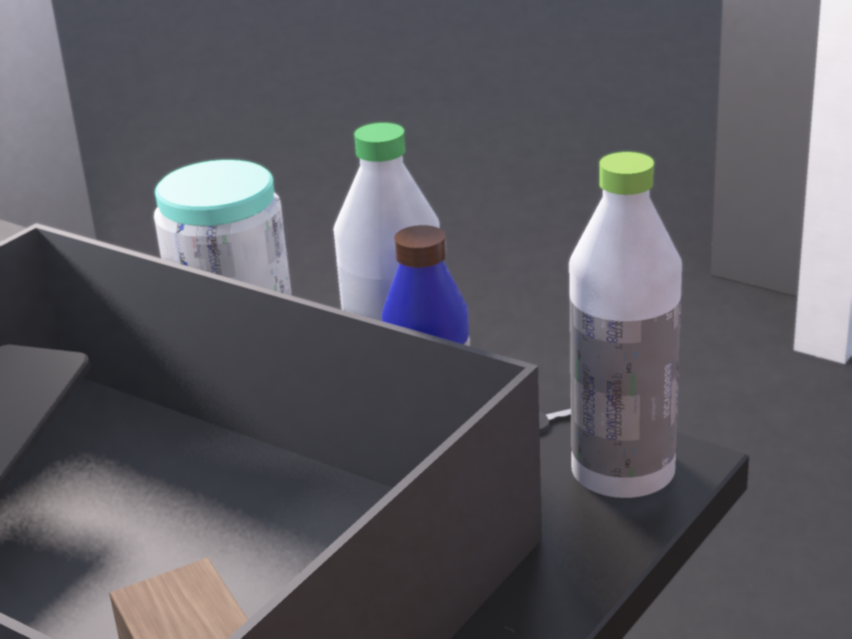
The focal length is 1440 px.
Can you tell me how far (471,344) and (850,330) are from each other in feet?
2.222

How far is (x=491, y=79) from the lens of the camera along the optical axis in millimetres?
3899

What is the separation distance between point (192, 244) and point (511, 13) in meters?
3.558

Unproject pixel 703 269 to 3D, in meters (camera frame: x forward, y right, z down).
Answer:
(2.874, 0.555, -0.101)

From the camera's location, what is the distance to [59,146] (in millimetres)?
2820

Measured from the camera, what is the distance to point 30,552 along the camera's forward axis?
2.832 feet

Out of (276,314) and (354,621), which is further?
(276,314)

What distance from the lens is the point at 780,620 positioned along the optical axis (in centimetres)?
196.9

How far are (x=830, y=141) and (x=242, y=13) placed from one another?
261.4cm

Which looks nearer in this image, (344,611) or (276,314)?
(344,611)

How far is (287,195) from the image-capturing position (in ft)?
10.852

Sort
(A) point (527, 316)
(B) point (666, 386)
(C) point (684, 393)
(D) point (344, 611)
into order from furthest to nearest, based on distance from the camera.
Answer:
(A) point (527, 316)
(C) point (684, 393)
(B) point (666, 386)
(D) point (344, 611)

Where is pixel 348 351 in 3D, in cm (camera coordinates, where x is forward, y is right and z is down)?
(86.7, -4.7, 1.9)

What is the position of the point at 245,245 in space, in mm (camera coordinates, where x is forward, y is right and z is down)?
(978, -123, -51)

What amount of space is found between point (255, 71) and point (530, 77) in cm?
78.9

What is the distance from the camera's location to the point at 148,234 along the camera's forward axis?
10.391ft

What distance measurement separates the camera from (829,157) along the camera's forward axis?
2.372 metres

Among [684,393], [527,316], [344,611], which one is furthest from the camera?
[527,316]

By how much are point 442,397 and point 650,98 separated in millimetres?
2987

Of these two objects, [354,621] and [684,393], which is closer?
[354,621]

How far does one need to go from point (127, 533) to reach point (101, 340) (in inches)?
7.10

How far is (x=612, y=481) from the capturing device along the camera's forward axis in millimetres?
878

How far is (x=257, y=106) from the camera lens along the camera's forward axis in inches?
150.57
